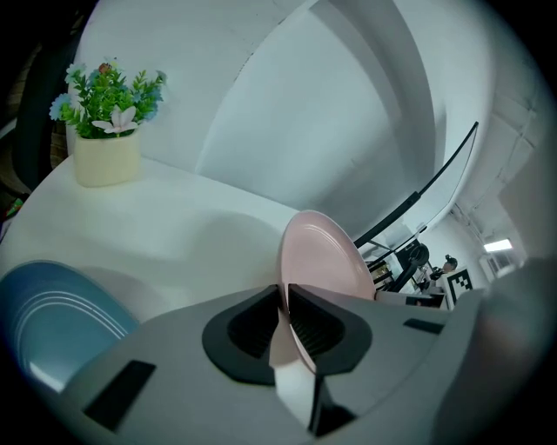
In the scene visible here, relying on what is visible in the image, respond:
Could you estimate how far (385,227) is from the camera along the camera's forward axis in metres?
0.510

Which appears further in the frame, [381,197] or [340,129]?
[381,197]

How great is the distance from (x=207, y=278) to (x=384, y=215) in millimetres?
1481

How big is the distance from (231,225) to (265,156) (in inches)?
13.28

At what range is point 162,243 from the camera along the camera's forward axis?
0.469ft

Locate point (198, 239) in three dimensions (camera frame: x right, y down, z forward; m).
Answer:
(-0.128, 0.027, 0.184)

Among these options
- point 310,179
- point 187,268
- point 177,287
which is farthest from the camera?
point 310,179

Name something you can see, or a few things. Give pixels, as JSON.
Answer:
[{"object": "blue plate", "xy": [53, 318]}]

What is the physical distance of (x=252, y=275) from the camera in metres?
0.203

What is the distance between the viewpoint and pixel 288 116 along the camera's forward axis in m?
0.373

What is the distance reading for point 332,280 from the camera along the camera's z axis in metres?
0.182

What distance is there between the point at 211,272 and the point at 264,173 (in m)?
0.446

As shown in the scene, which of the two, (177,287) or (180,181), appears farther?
(180,181)

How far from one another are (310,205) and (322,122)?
43.9 centimetres

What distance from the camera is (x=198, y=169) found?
0.893 ft

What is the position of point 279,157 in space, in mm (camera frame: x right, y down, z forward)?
(-5, -251, 483)

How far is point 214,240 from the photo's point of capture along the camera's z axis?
202 mm

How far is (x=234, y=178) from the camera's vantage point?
0.488 metres
